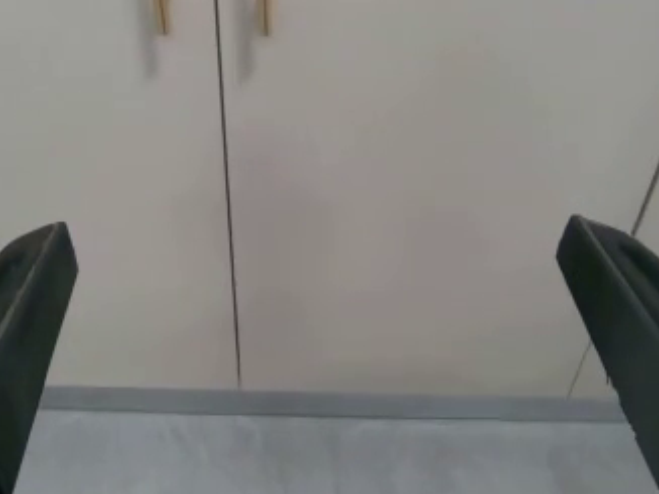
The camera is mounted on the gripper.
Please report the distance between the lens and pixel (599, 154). 23.4 inches
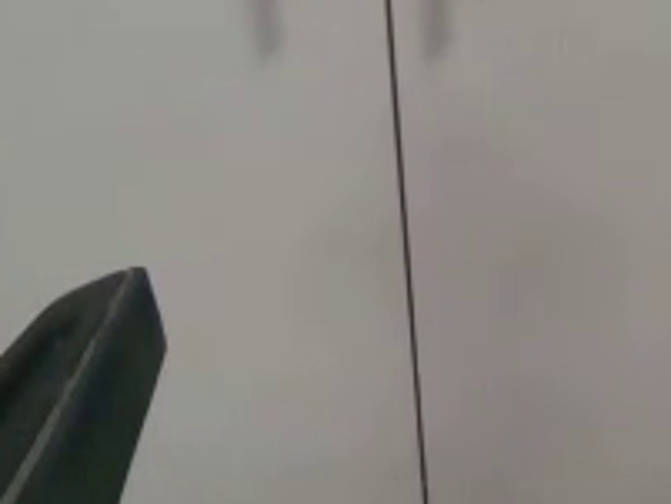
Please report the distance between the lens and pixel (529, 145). 20.5 inches
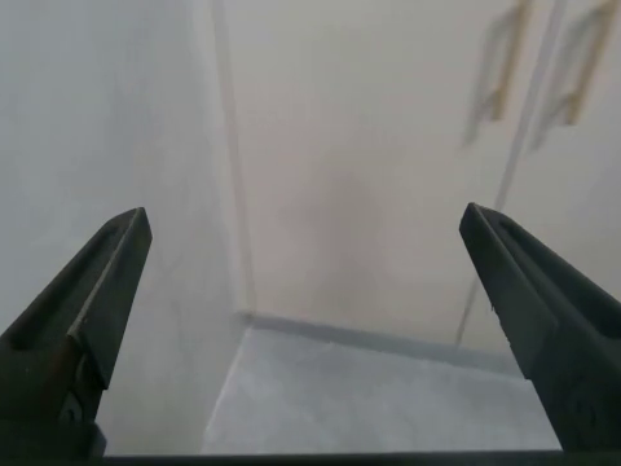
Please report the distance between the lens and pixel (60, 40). 13.3 inches
